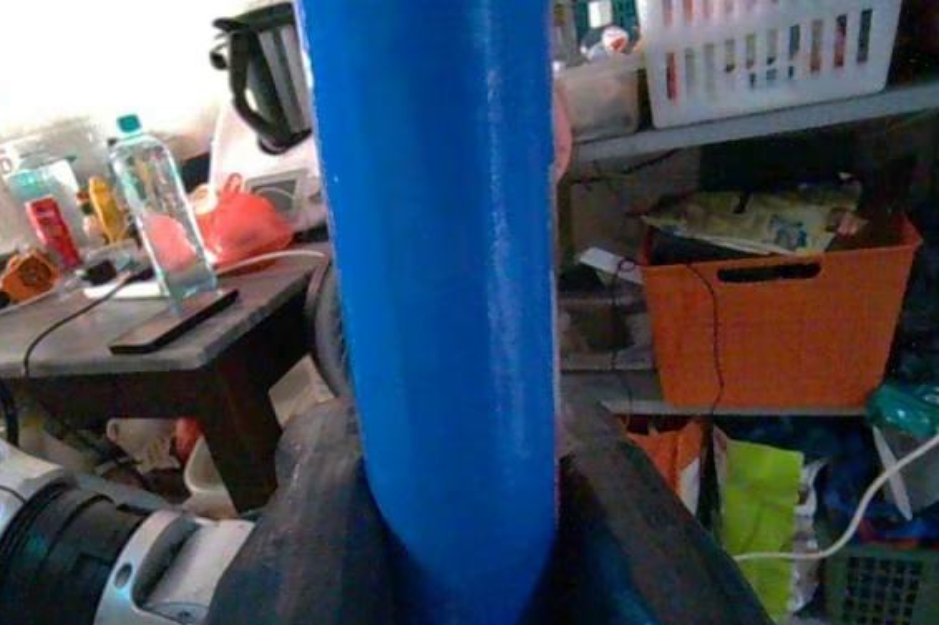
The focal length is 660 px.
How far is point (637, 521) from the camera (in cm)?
6.4
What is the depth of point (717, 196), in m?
0.923
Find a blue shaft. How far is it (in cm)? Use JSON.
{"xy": [432, 92], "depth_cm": 5.3}
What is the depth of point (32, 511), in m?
0.238
